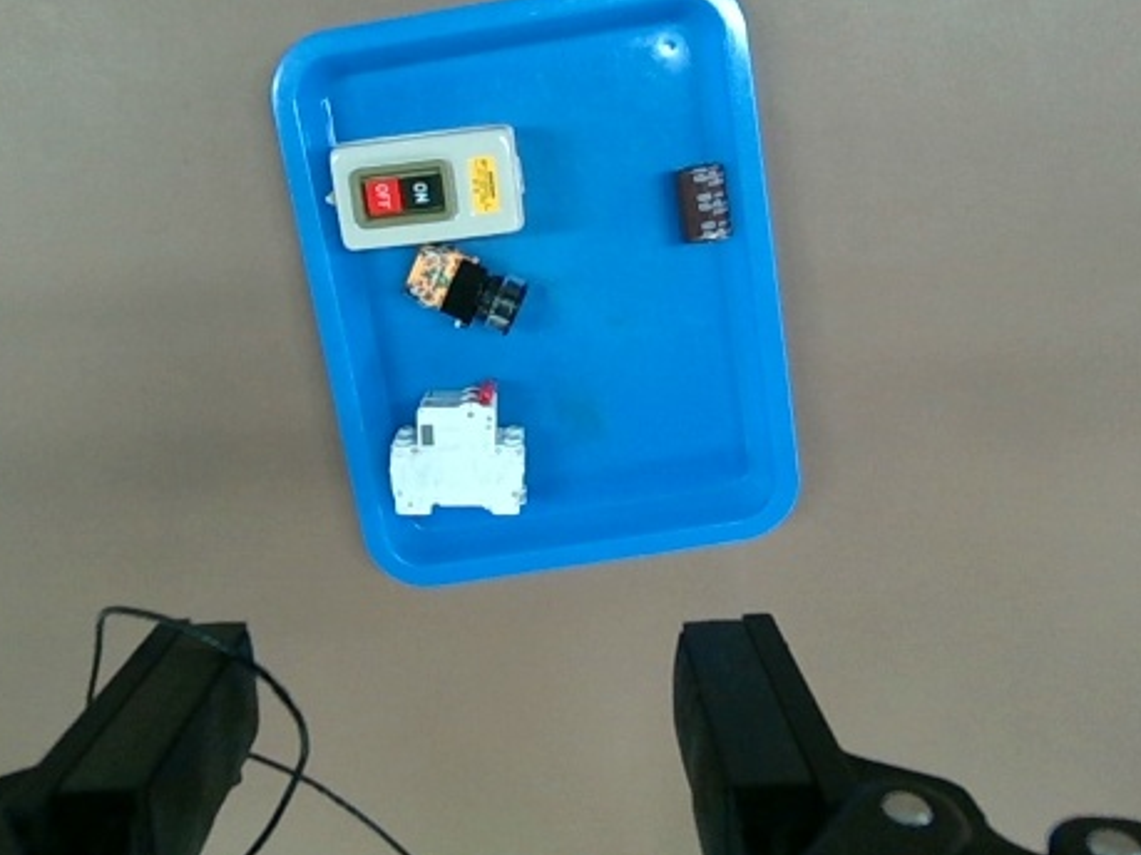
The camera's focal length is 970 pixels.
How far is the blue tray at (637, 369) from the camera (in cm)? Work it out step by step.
Actual size ~ 33.0 cm
Edges: (499, 2), (586, 562)
Size in pixels = sqrt((586 - 499)**2 + (562 - 2)**2) = 567 px
Distance = focal length * actual size / size in pixels = 970 * 33.0 / 567 = 56.5 cm
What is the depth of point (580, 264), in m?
0.574
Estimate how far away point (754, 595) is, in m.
0.618
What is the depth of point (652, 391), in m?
0.590
